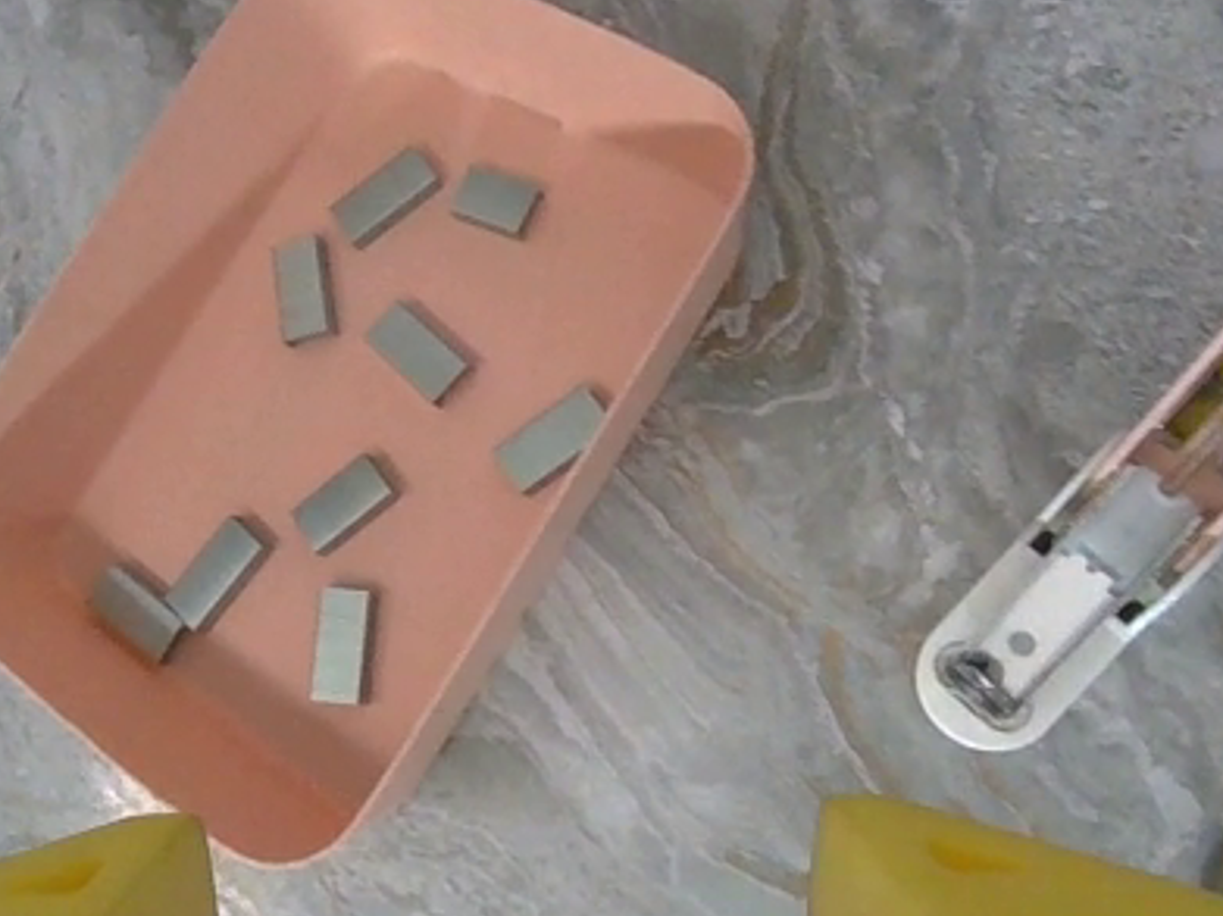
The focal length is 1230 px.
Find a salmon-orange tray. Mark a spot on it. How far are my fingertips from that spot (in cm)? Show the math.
Where the fingertips would meet: at (512, 864), depth: about 9.3 cm
Salmon-orange tray: at (120, 323), depth: about 30.0 cm
Forward = object depth - fingertip depth = 30.0 - 9.3 = 20.7 cm
Right of the fingertips: about -9.4 cm
Down from the fingertips: about -5.5 cm
Total distance = sqrt(forward^2 + right^2 + down^2) = sqrt(20.7^2 + (-9.4)^2 + (-5.5)^2) = 23.4 cm
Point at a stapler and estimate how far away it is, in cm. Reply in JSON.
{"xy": [1152, 511], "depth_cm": 22.2}
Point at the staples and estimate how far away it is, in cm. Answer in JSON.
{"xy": [417, 351], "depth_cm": 29.2}
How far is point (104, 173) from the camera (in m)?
0.342
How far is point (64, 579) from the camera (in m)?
0.308
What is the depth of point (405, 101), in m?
0.314
